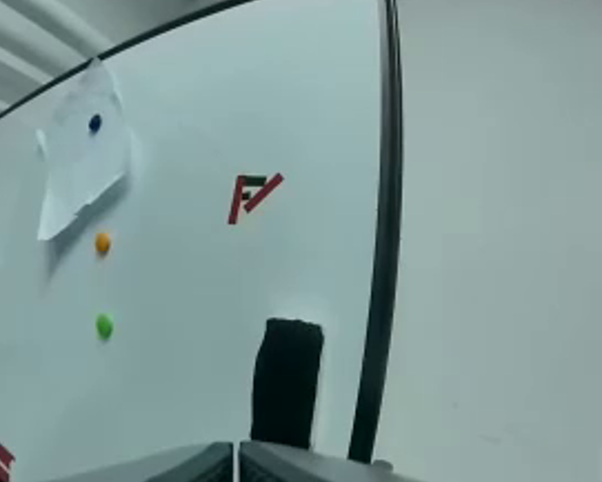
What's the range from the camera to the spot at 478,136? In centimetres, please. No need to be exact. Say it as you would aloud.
One hundred one centimetres.
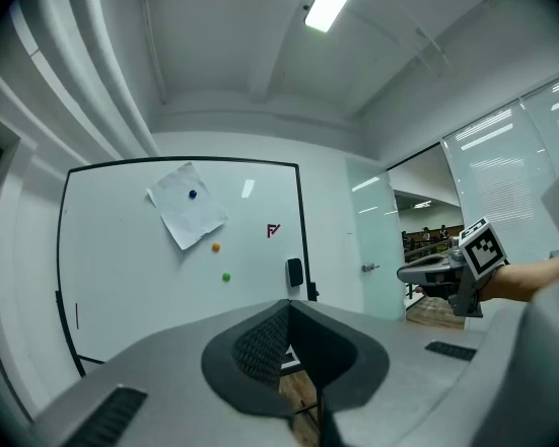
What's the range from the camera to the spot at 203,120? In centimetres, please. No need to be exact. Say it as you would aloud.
One hundred fifty-five centimetres.
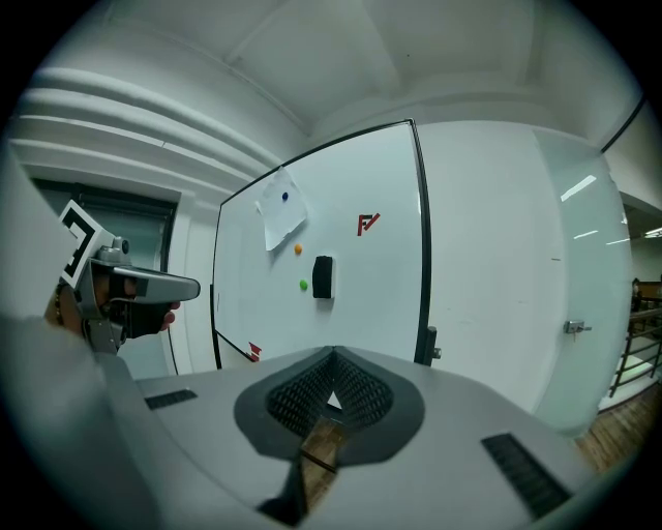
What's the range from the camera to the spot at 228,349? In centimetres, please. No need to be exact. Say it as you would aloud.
One hundred twenty-four centimetres.
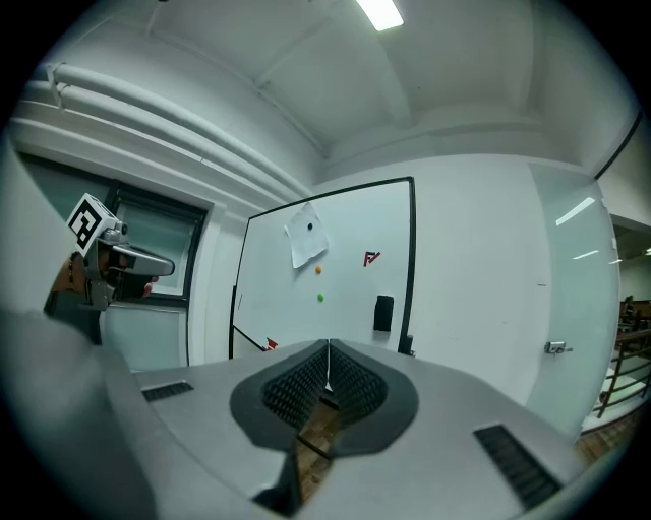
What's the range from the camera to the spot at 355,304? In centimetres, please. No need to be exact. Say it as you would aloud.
Fifty-five centimetres.
